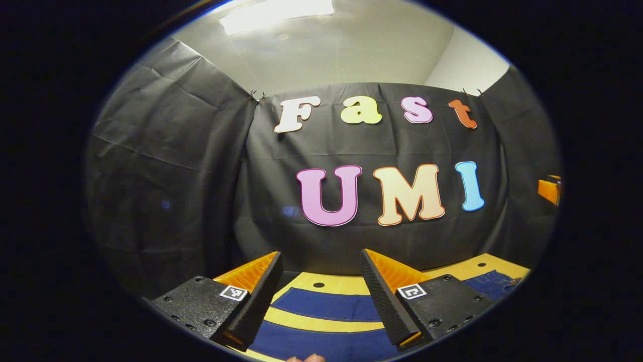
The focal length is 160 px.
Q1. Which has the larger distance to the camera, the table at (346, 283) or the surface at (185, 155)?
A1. The table at (346, 283).

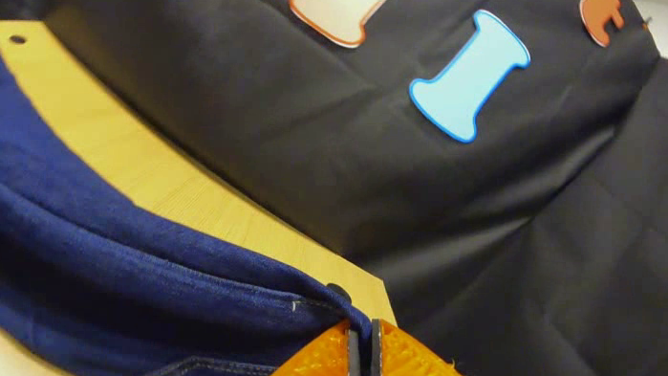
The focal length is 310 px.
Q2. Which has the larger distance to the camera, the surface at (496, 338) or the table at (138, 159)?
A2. The surface at (496, 338).

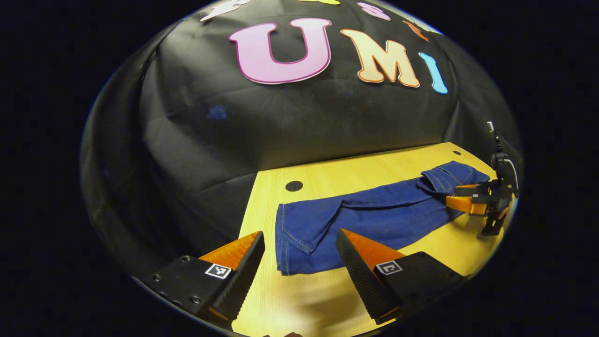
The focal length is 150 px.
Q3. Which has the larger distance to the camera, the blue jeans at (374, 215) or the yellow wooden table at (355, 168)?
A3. The yellow wooden table.

